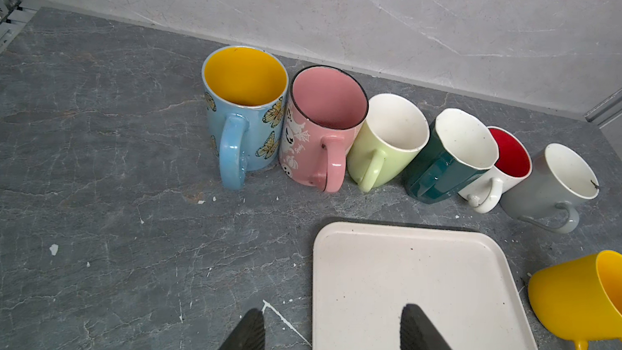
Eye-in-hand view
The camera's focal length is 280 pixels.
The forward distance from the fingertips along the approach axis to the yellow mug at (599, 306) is 13.6 cm.
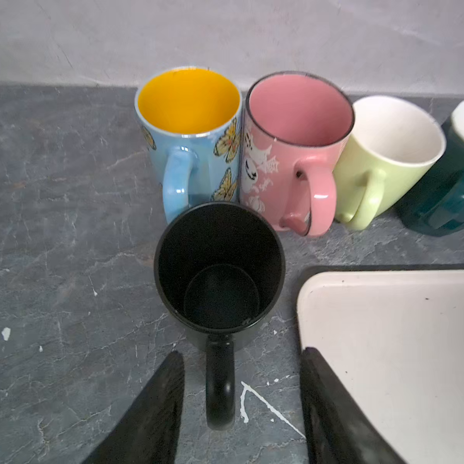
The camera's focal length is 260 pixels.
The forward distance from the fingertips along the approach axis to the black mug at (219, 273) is 13.7 cm.
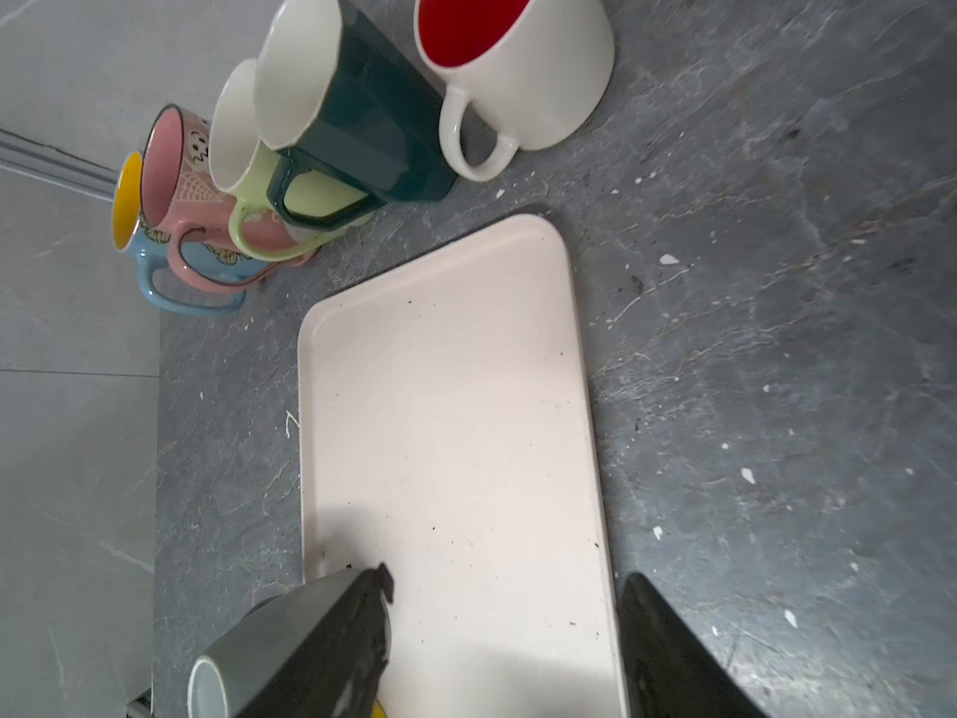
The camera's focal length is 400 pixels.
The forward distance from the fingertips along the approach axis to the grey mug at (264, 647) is 8.5 cm.
